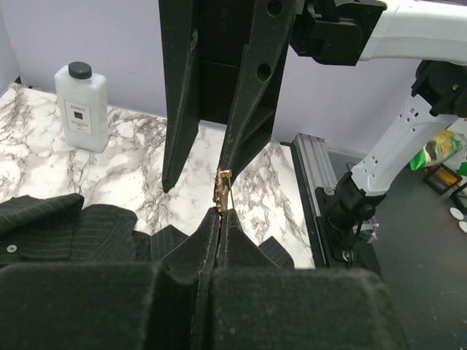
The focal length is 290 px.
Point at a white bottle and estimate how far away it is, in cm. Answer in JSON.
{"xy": [82, 89], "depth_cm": 49.0}
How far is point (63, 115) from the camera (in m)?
0.534
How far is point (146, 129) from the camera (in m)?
0.692
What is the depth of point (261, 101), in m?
0.191
